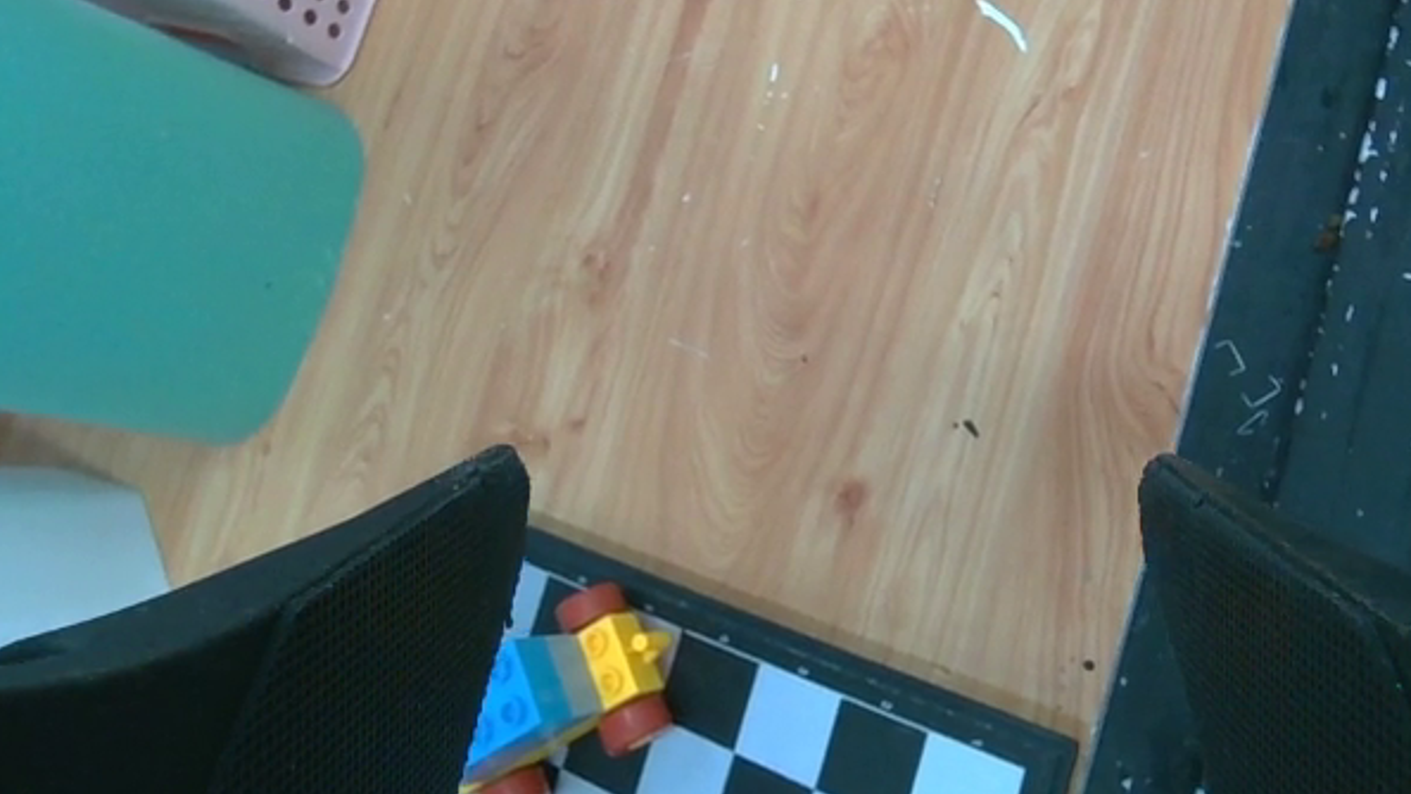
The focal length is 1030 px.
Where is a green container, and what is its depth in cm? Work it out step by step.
Pixel: (84, 196)
Edge pixels: (29, 411), (89, 4)
Span in pixels = √((89 − 29)² + (411 − 4)²) = 411 px
Real span ≈ 18.7 cm
Distance = focal length × real span ÷ span in pixels = 1030 × 18.7 ÷ 411 = 46.9 cm
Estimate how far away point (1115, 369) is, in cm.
38.6
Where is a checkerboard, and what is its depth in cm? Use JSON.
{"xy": [832, 785], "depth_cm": 37.5}
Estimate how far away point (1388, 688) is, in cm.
8.0
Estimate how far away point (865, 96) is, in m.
0.45
